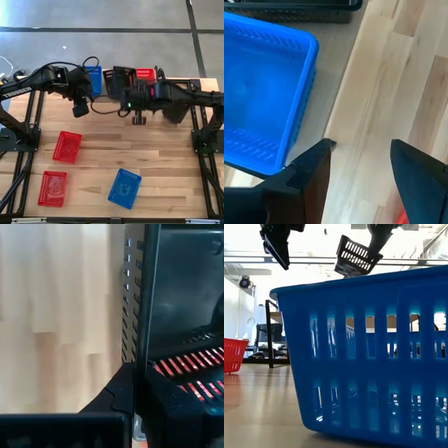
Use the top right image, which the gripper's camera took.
Query: I want to know the distance between the gripper fingertips and the blue basket at (227, 93).
[A] 18.0 cm [B] 35.5 cm
Result: A
